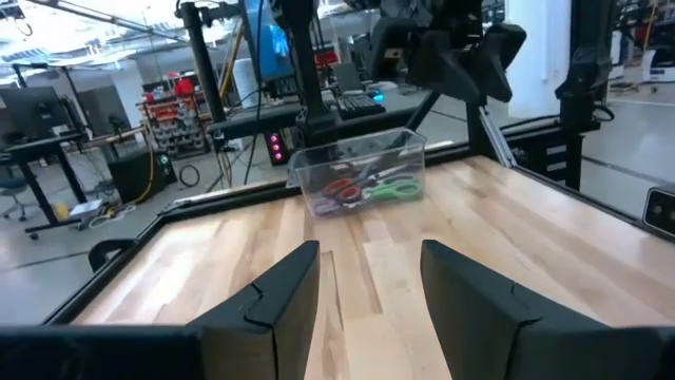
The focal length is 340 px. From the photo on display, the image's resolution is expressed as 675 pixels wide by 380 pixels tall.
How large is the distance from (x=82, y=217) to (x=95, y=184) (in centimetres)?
88.4

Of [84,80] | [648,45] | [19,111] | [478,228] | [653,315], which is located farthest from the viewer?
[84,80]

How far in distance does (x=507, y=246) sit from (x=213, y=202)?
24.27 inches

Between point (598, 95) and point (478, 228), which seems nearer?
point (478, 228)

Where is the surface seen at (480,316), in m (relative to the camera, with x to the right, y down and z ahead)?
(0.029, 0.026, 0.071)

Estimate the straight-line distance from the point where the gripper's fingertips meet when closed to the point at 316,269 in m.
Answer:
0.022

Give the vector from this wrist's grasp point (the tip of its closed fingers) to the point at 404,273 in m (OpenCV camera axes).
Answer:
(0.067, 0.078, 0.300)

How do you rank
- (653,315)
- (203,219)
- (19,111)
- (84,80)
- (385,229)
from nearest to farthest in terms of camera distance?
(653,315)
(385,229)
(203,219)
(19,111)
(84,80)

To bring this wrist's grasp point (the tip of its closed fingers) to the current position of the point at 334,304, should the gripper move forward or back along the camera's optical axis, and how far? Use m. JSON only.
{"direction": "forward", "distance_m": 0.273}

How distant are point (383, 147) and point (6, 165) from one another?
458.8 cm

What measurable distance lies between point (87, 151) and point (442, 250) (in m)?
5.534

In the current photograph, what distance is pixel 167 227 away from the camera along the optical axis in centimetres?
73.1

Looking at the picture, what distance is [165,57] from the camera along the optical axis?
4.844 m

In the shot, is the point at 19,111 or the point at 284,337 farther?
the point at 19,111

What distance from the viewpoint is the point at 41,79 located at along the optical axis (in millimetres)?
4400

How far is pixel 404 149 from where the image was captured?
57.7cm

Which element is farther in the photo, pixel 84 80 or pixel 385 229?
pixel 84 80

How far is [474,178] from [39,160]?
5.037 m

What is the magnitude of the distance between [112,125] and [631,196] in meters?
5.589

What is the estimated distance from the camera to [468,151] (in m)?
0.771

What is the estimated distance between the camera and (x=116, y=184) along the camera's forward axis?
4191mm

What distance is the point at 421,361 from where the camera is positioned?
0.288m

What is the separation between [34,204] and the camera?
169.19 inches

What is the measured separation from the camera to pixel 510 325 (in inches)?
2.39

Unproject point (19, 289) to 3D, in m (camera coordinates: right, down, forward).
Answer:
(-2.527, 0.759, 2.666)

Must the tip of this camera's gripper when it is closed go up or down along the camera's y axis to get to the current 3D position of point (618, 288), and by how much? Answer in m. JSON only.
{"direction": "down", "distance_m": 0.071}

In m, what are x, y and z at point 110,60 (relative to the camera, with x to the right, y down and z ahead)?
(-3.151, -1.815, 4.629)
